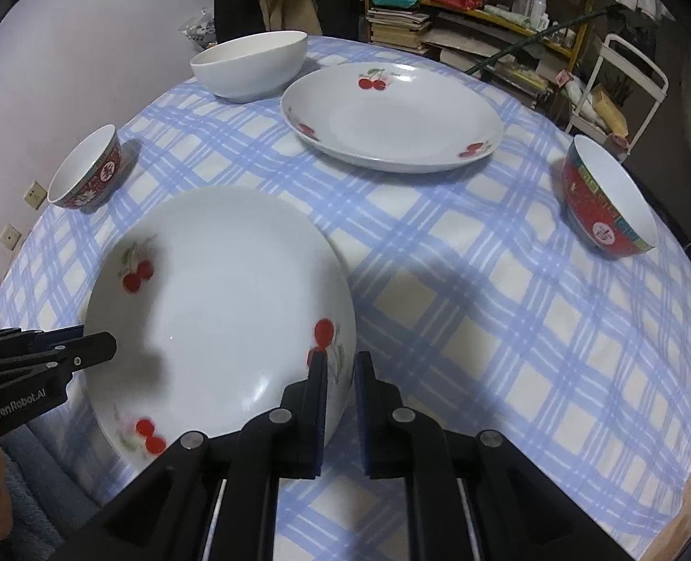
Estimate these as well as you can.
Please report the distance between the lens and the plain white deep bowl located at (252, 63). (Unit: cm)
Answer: About 20.5cm from the camera.
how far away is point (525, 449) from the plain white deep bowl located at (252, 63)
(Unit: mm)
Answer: I get 373mm.
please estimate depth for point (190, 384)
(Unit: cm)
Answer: 14.8cm, roughly.
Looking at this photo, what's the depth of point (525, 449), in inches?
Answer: 4.9in.
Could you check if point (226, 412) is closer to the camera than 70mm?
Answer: Nope
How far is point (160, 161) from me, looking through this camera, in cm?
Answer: Close to 22.6cm.
